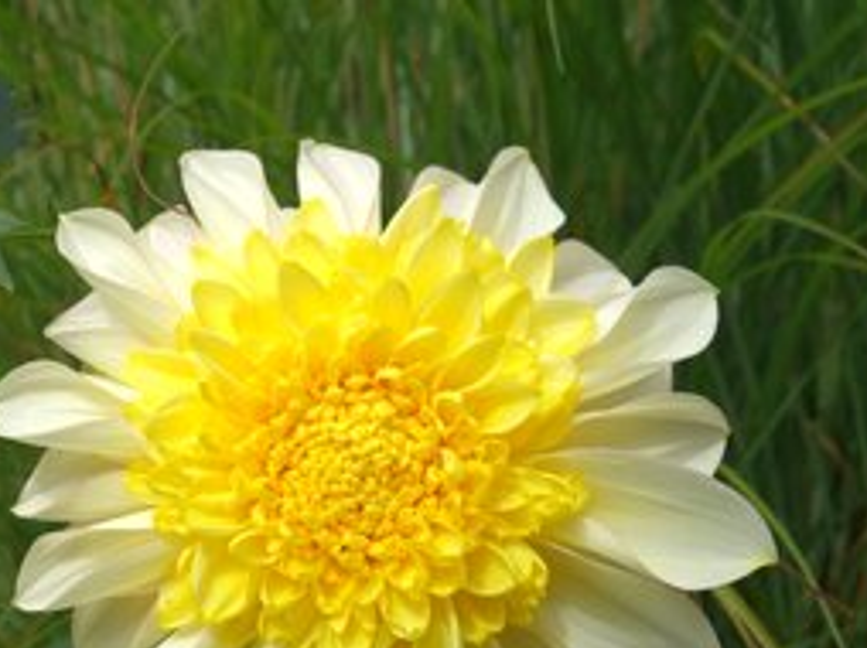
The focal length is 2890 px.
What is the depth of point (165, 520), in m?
0.441
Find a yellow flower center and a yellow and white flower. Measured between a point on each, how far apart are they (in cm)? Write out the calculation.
Yellow flower center: pixel (360, 448), depth: about 44.7 cm
Yellow and white flower: pixel (373, 486), depth: about 44.7 cm
Difference in the image plane: about 0.6 cm
Depth difference = 44.7 - 44.7 = 0.0 cm
Distance = sqrt(difference in the image plane^2 + depth difference^2) = sqrt(0.6^2 + 0.0^2) = 0.6 cm
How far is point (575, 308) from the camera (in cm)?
44.1
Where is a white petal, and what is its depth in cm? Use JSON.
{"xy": [670, 520], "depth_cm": 43.6}
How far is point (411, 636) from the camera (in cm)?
43.1
